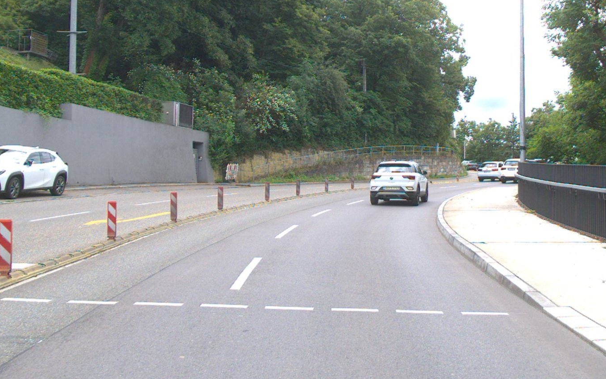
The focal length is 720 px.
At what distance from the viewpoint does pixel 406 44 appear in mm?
57532

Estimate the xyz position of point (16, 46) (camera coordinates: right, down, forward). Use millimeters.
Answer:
(-16461, -7883, 42239)

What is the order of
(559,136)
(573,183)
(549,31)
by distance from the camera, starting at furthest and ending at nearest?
(559,136) > (549,31) > (573,183)

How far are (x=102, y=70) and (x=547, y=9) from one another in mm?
28399

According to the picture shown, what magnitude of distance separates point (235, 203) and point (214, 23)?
940 inches

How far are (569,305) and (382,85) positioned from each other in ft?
173

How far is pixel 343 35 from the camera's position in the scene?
190 ft

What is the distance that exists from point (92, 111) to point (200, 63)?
13.9m

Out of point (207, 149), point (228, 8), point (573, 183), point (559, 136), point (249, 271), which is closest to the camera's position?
point (249, 271)

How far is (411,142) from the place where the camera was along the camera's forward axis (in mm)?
65937

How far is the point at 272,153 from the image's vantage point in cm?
4845

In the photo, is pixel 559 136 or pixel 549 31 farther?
pixel 559 136

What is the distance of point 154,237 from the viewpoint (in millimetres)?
14453

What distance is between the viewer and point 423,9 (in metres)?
64.0

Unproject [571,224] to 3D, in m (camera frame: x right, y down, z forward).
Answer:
(5.79, 0.73, 15.25)

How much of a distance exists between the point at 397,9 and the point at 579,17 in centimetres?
3956

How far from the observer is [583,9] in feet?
66.8

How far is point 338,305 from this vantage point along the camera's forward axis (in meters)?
7.90

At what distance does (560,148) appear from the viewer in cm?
2898

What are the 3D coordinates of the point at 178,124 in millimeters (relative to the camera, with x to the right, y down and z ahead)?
(-6821, -3412, 39812)

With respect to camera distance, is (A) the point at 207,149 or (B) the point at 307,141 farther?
(B) the point at 307,141

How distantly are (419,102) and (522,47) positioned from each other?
1584 inches

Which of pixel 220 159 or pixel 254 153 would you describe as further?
pixel 254 153
